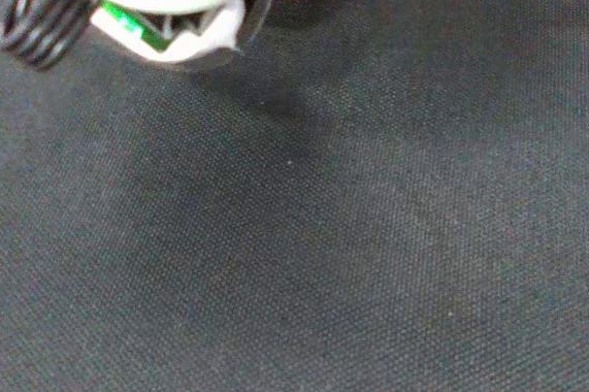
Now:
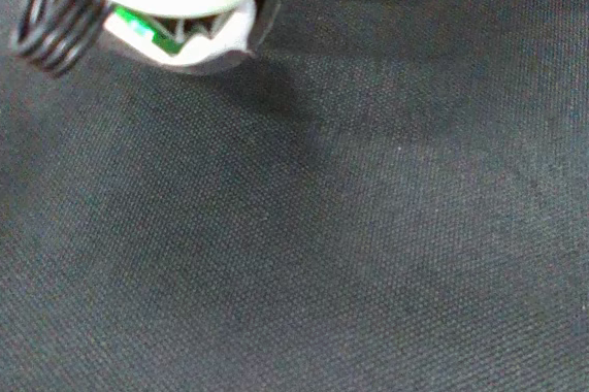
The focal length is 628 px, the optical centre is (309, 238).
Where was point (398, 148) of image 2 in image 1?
[286, 161]
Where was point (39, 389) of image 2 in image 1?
out of view
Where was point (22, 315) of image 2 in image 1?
out of view
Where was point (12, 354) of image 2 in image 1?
out of view
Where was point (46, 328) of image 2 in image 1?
out of view
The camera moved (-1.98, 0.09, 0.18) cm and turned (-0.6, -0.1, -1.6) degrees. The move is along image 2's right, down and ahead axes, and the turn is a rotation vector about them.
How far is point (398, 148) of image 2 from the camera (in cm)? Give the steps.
Same point in image 1: (286, 161)
Lens distortion: small
Without the rotation = (286, 161) rotated by (0.6, 0.1, 1.6) degrees = (289, 154)
Disparity in x = 289 - 398 = -109 px
Pixels from centre = 289 - 309 = -20 px
Depth = (focal length × move right - pixels from centre × move ahead) / disparity = (628 × (-1.98) - (-20) × 0.18) / (-109) = (-1243.44 - (-3.6)) / (-109) = -1239.84 / (-109) = 11.4 cm
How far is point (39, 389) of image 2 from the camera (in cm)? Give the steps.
Same point in image 1: out of view, so can't triangulate
Depth ≈ 9.4 cm
